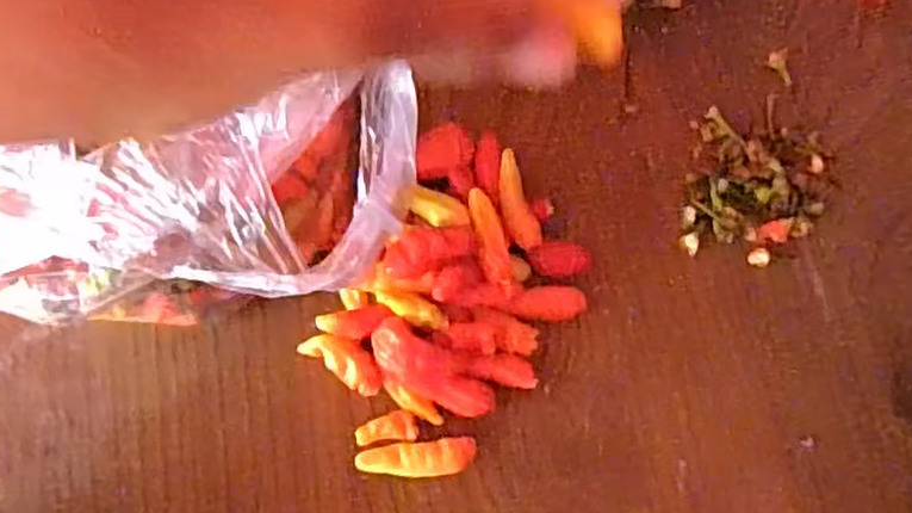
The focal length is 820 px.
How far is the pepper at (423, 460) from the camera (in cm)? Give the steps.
Edge pixels: (355, 466), (476, 453)
True span ≈ 4.6 cm
Span in the image = √((476 - 355)² + (466 - 453)²) = 122 px
Distance from the camera = focal length · true span / span in the image = 820 · 4.6 / 122 = 30.9 cm
